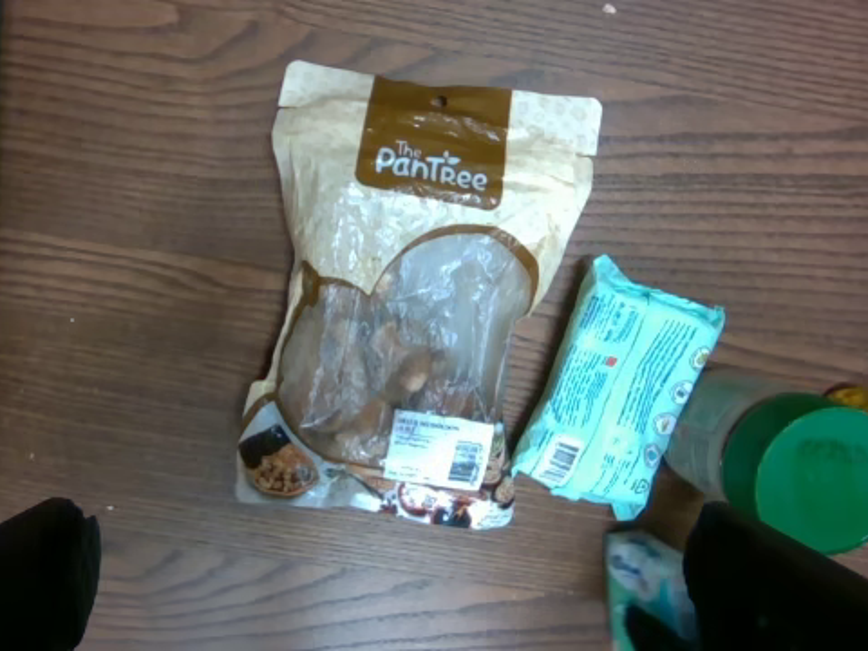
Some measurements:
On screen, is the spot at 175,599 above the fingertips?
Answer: No.
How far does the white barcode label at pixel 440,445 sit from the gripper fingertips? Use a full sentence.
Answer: The distance separating the white barcode label at pixel 440,445 from the fingertips is 194 millimeters.
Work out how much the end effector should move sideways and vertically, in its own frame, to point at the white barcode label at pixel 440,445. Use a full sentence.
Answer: To line the gripper up with the white barcode label at pixel 440,445 in its own frame, it should move 33 millimeters right and 105 millimeters down.
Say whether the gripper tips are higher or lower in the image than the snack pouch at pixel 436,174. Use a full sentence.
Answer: In the image, the gripper tips appear lower than the snack pouch at pixel 436,174.
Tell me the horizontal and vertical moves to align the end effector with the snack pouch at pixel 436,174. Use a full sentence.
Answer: For the TCP to aim directly at the snack pouch at pixel 436,174, the required in-plane correction is 30 millimeters right and 15 millimeters up.
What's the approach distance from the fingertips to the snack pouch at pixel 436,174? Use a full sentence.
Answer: In the pointing direction, the distance still to close between the jaws and the snack pouch at pixel 436,174 is 208 millimeters.
